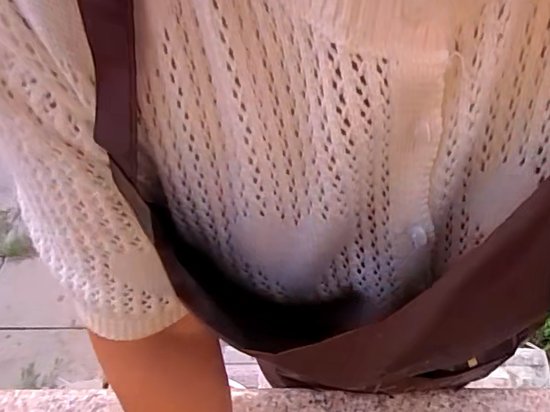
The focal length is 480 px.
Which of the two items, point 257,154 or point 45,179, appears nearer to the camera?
point 257,154

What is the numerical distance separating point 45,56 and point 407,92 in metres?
0.135

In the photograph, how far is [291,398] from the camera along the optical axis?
45.9 centimetres

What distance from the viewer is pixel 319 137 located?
192mm

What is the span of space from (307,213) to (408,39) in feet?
0.273

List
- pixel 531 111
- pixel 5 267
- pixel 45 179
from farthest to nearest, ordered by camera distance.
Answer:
pixel 5 267 → pixel 45 179 → pixel 531 111

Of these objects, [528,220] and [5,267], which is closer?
[528,220]

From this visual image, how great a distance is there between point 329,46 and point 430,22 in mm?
33

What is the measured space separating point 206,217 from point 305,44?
9.3 centimetres

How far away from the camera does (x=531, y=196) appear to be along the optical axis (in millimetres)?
191

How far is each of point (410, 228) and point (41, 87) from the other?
0.163m

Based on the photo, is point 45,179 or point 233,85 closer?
point 233,85

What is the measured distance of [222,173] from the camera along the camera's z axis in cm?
21.4

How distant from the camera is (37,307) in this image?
61.33 inches

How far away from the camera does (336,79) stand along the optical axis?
175 mm

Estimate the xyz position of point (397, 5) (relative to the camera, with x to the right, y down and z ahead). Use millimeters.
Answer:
(38, -60, 158)

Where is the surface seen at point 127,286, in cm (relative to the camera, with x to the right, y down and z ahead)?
(-8.6, 4.9, 28.1)

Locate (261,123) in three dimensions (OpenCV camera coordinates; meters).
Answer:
(-0.005, -0.031, 0.193)

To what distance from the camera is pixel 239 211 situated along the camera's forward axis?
0.220 meters

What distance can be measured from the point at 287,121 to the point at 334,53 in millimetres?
36

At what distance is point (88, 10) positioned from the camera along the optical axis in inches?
7.15

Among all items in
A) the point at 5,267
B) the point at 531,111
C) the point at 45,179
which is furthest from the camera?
the point at 5,267

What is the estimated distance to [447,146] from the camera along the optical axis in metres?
0.189
